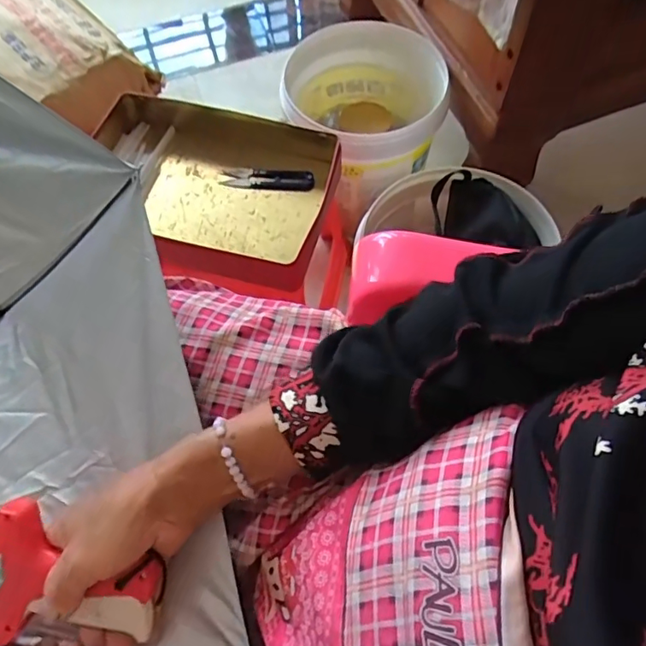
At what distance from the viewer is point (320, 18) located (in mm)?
1244

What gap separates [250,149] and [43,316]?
0.376 m

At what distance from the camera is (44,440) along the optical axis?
42.5cm

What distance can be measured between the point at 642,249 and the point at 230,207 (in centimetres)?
51.2

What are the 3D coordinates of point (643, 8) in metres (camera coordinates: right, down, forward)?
(0.425, -0.417, 0.717)

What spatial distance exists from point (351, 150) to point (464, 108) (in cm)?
21.8

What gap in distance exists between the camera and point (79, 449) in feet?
1.382

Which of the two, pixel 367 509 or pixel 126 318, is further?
pixel 126 318

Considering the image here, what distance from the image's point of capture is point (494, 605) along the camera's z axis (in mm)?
239

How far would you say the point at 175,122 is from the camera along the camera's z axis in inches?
27.65

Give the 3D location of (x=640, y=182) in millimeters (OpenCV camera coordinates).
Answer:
(639, -283, 1084)

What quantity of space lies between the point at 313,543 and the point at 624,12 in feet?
2.571

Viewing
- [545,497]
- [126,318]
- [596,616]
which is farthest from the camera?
[126,318]

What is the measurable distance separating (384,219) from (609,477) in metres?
0.623

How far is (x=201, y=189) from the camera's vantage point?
0.682 metres

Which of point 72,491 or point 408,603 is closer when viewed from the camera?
point 408,603

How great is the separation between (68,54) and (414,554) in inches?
41.18

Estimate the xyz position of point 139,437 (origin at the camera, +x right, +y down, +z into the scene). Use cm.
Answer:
(-13.9, 8.7, 40.8)

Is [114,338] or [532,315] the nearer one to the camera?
[532,315]

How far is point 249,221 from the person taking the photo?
0.667m

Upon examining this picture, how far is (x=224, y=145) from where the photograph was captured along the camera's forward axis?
718 mm

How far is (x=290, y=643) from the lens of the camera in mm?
329

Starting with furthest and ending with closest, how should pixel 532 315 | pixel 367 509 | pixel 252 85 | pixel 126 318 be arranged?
1. pixel 252 85
2. pixel 126 318
3. pixel 367 509
4. pixel 532 315
